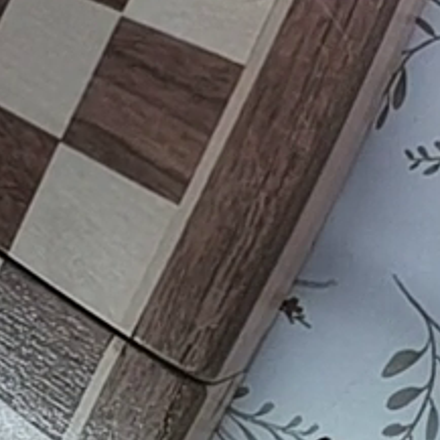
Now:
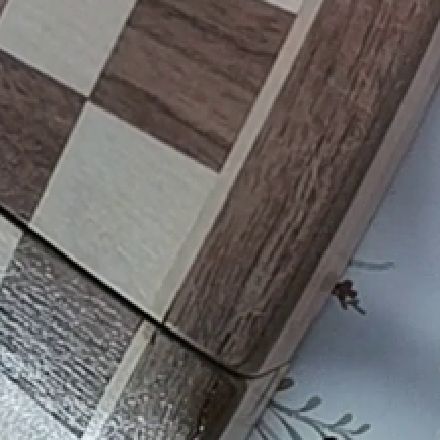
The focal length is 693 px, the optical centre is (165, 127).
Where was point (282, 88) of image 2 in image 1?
[232, 130]
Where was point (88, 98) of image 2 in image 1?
[60, 139]
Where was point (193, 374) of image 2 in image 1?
[160, 381]
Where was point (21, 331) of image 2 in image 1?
[3, 349]
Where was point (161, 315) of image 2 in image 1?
[129, 330]
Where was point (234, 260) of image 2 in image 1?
[193, 280]
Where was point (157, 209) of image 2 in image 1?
[124, 237]
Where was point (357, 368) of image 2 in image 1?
[305, 375]
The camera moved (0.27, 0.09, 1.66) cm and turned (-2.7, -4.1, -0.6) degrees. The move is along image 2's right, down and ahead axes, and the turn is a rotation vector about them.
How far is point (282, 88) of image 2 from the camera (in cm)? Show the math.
Match in image 1: (232, 130)
Lens distortion: small
Corrected for the turn = (232, 130) rotated by (2.7, 4.1, 0.6) degrees = (283, 98)
Disparity in y = 98 - 88 = 10 px
Pixels from centre = 98 - 127 = -29 px
Depth = (focal length · move down - pixels from centre · move ahead) / disparity = (693 · 0.09 - (-29) · 1.66) / 10 = (62.37 - (-48.14)) / 10 = 110.51 / 10 = 11.1 cm
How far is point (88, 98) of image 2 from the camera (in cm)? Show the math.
Match in image 1: (60, 139)
Lens distortion: small
Corrected for the turn = (60, 139) rotated by (2.7, 4.1, 0.6) degrees = (110, 106)
Disparity in x = 110 - 88 = 22 px
Pixels from centre = 110 - 165 = -55 px
Depth = (focal length · move right - pixels from centre · move ahead) / disparity = (693 · 0.27 - (-55) · 1.66) / 22 = (187.11 - (-91.3)) / 22 = 278.41 / 22 = 12.7 cm
